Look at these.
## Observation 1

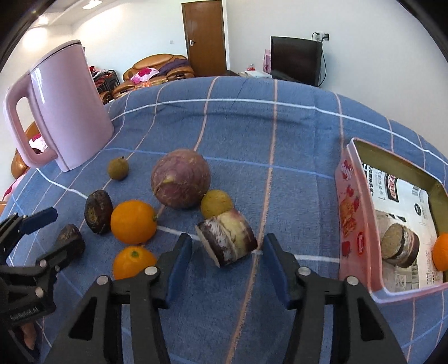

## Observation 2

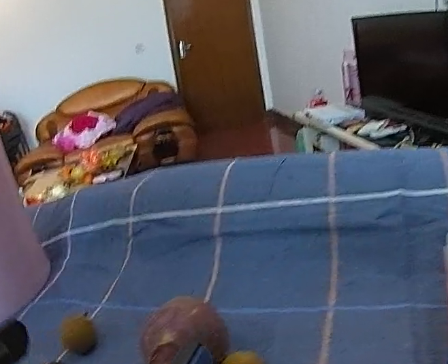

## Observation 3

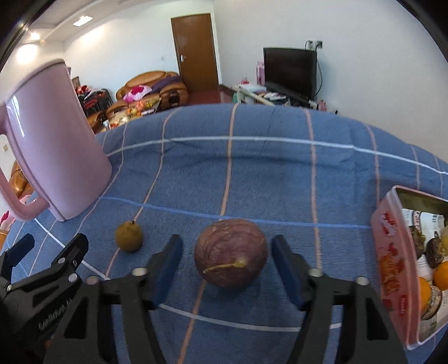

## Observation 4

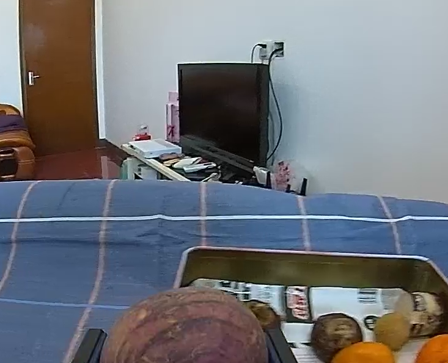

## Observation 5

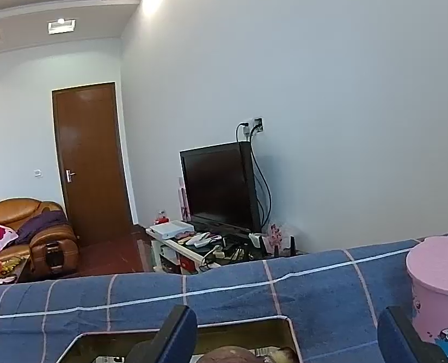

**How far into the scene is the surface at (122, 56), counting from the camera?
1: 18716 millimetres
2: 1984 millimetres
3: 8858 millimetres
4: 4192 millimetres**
4

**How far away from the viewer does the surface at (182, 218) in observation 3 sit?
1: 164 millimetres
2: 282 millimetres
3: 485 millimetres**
1

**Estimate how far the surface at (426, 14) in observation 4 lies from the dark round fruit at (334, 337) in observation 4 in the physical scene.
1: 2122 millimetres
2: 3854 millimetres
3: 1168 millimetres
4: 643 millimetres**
3

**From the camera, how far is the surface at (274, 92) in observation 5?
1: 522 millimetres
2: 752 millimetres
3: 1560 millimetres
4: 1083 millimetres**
3

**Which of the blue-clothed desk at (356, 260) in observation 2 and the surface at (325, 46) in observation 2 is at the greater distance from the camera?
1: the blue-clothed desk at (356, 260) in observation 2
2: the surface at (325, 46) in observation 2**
2

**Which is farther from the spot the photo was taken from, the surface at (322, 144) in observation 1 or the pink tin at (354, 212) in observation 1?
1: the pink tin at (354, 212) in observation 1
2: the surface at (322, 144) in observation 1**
2

